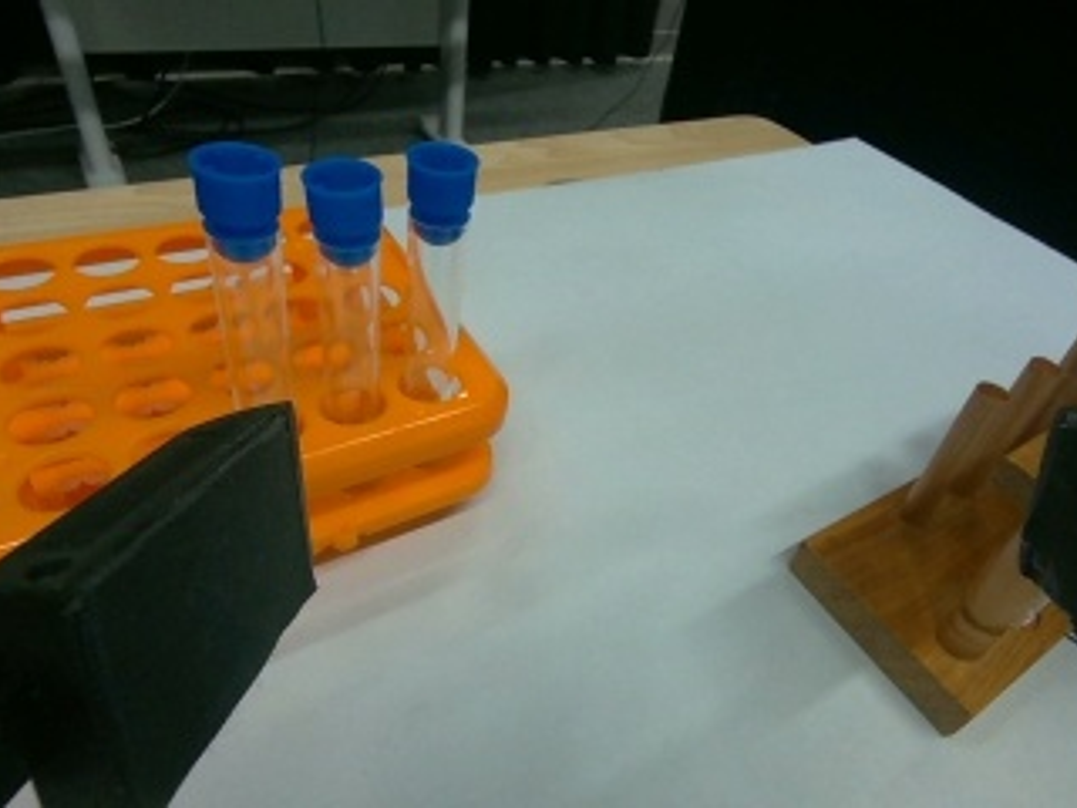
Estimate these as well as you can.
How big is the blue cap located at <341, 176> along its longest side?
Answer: 0.9 inches.
